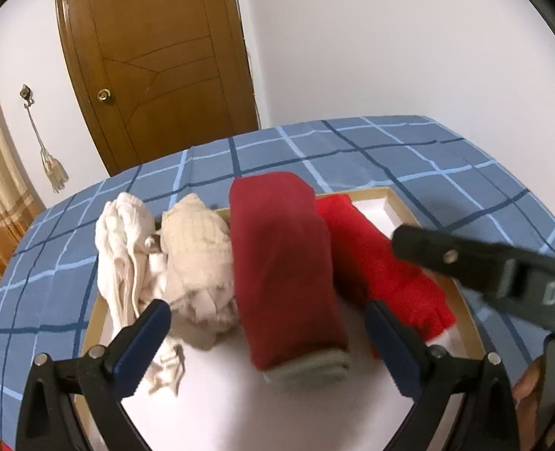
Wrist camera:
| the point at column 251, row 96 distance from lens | 121.8 centimeters |
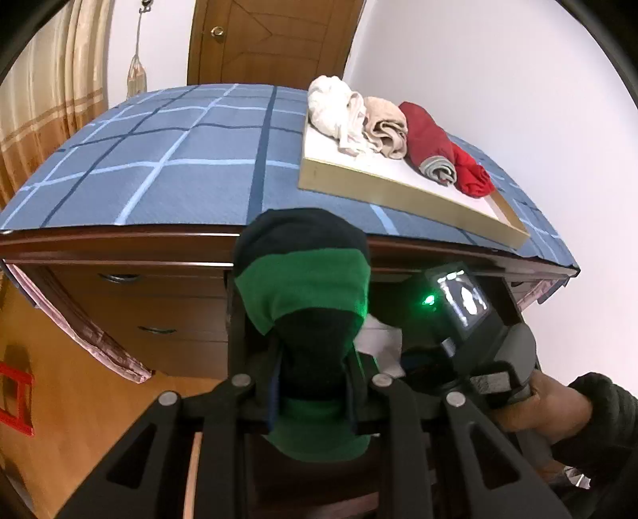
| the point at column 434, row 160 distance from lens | 26.0 centimeters |
